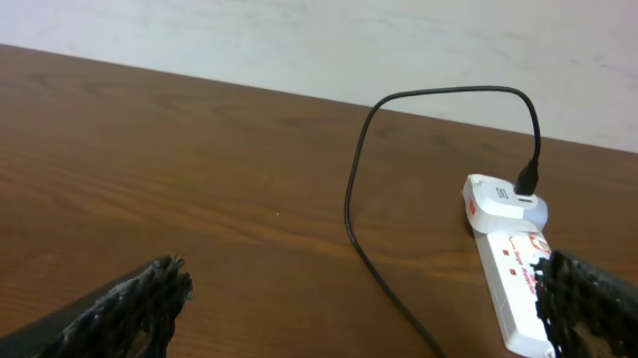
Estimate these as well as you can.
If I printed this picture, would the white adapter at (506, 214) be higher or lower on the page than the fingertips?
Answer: Higher
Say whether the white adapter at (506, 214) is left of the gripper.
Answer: No
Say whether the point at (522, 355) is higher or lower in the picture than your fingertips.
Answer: Lower
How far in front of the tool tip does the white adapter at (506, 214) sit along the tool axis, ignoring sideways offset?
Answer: Around 20.5 centimeters
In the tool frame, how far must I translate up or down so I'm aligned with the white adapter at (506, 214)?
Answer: Down 11.4 centimeters
